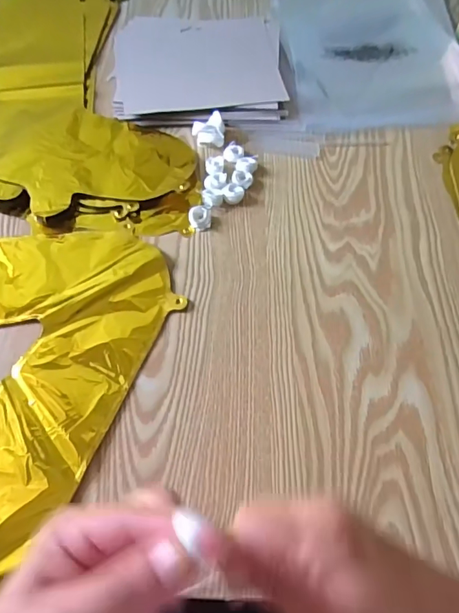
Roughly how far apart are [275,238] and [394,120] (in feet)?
0.771

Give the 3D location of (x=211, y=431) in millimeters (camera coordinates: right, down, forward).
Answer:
(-14, 101, 365)

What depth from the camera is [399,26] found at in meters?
0.653

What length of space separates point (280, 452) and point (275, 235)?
0.720 ft

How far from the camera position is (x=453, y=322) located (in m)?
0.427

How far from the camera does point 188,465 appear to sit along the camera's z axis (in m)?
0.349

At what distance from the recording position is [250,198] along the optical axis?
0.500m

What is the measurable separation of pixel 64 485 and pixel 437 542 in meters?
0.276

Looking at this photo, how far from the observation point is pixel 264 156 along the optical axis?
0.536 metres

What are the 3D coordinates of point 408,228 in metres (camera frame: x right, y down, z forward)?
(0.183, -0.079, 0.485)

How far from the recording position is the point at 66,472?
34.1 centimetres

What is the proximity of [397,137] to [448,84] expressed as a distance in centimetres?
11.8

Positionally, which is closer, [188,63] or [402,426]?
[402,426]

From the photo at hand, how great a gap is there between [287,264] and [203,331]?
0.110 meters

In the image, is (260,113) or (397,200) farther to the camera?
(260,113)

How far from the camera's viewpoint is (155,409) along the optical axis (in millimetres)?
373

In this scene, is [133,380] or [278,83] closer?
[133,380]

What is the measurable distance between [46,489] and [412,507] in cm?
27.6

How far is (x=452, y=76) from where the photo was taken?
2.020ft

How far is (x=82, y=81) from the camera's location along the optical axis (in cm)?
59.8

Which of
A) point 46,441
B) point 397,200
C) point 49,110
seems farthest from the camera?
point 49,110

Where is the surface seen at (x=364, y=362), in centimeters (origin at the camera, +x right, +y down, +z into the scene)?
(11.7, 4.9, 40.3)

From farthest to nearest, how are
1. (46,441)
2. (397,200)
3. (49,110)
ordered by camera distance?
(49,110)
(397,200)
(46,441)
